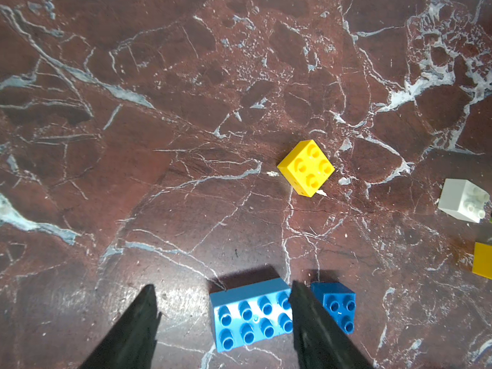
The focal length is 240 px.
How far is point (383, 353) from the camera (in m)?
0.23
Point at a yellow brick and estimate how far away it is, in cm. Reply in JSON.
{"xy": [484, 269], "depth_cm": 25.4}
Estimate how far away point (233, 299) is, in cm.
18.1
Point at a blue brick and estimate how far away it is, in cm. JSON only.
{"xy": [251, 309], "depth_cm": 18.0}
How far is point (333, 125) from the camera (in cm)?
22.2
